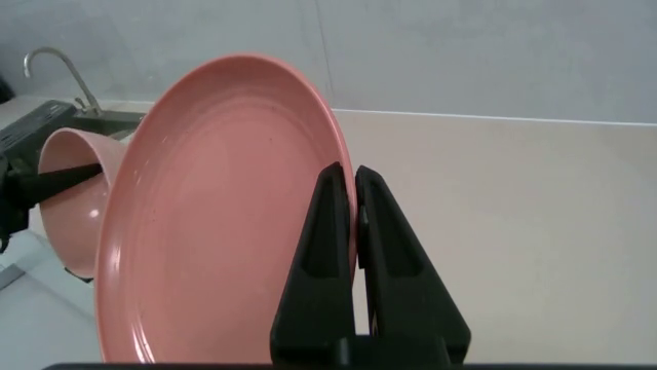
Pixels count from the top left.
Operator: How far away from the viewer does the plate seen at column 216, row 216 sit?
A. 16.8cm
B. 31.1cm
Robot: A
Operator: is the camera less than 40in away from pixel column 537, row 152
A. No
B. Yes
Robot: B
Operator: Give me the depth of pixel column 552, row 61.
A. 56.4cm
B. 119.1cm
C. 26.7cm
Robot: A
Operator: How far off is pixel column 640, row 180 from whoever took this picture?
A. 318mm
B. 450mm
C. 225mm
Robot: B
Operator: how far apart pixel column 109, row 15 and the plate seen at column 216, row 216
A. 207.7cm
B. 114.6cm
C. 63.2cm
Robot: B
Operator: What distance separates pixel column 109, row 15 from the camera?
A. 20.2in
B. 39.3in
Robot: B
